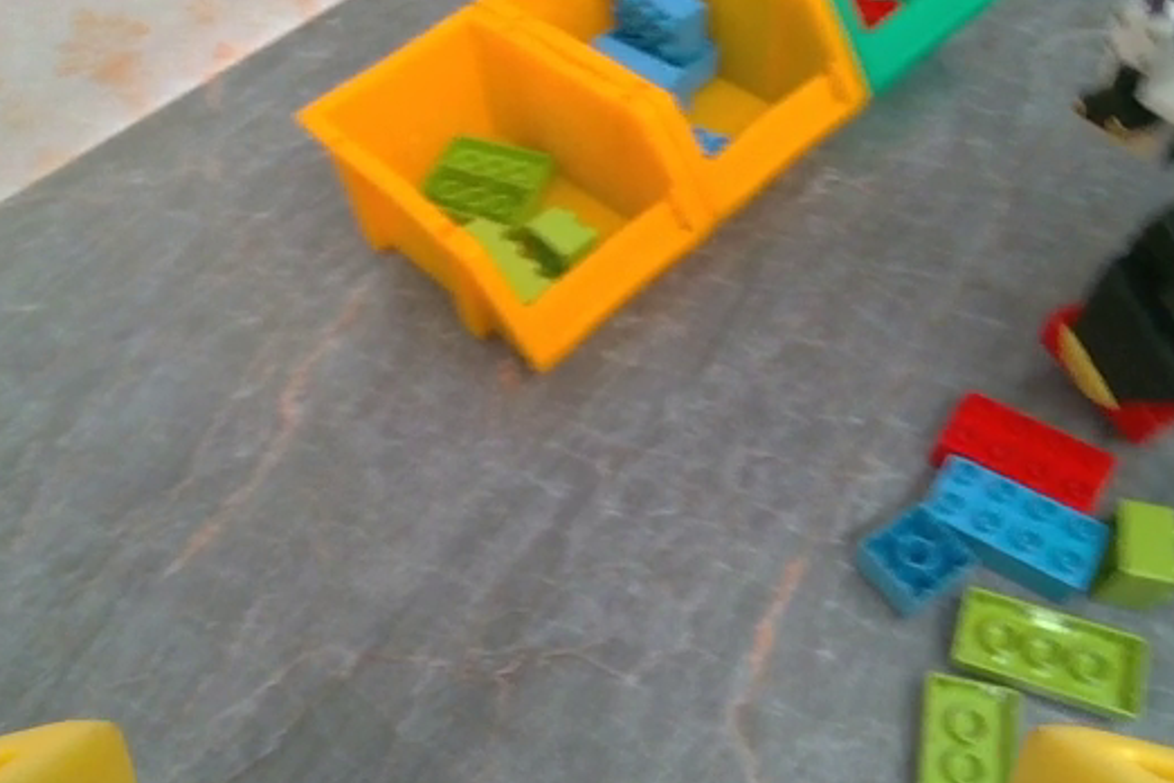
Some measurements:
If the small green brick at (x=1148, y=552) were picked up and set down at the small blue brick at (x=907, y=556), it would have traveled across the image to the left.
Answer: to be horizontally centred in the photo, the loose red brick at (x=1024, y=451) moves left.
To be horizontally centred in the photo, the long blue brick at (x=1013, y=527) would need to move left.
